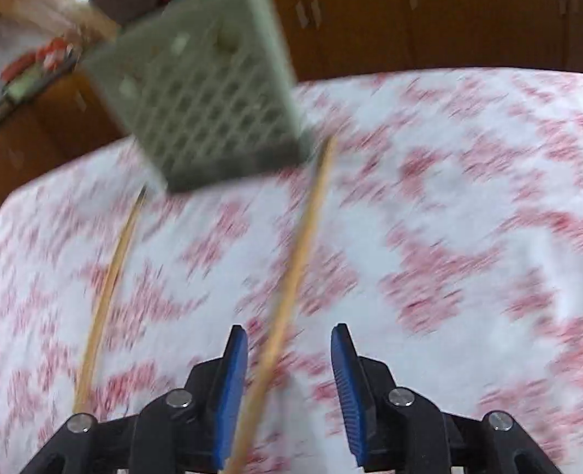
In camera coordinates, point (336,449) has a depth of 4.6 inches.
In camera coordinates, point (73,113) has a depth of 54.5 inches.
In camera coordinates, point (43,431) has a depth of 5.8 inches.
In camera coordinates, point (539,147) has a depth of 7.8 inches.
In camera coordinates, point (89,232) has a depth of 11.0 inches.
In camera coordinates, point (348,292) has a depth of 6.5 inches.
